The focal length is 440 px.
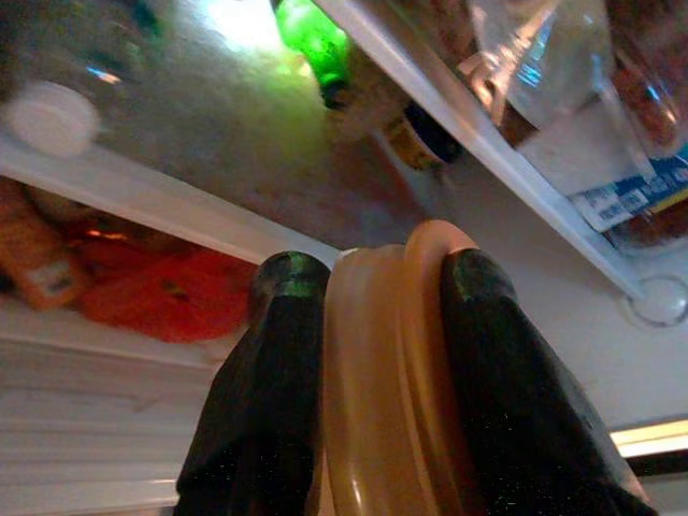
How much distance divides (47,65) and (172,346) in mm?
286

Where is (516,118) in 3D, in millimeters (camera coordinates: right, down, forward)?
(68, -55, 173)

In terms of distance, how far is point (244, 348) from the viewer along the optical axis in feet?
0.226

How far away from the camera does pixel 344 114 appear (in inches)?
16.44

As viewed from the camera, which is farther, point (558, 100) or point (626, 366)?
point (626, 366)

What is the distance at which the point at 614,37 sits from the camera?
0.629ft

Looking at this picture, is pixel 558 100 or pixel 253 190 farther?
pixel 253 190

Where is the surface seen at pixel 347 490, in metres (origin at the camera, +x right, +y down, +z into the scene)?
(0.000, 0.033, 0.062)

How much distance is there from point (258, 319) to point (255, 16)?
0.422 m

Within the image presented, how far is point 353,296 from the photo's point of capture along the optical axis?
81mm

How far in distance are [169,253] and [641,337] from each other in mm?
421

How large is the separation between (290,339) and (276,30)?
1.426 ft

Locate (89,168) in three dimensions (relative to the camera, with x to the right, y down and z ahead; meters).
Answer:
(-0.128, -0.044, 0.218)

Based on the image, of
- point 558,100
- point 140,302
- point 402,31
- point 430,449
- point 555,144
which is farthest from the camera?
point 140,302

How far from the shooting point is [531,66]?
0.165 meters

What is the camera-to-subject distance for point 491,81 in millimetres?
158

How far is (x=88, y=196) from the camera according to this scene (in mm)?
216

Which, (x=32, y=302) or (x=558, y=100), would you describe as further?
(x=32, y=302)

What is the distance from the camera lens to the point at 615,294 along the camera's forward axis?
396mm

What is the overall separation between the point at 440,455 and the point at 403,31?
0.435 feet

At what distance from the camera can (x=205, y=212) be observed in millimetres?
267

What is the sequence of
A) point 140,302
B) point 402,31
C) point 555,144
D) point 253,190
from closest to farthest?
point 402,31 < point 555,144 < point 253,190 < point 140,302

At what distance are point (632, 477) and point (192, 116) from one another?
0.308 metres
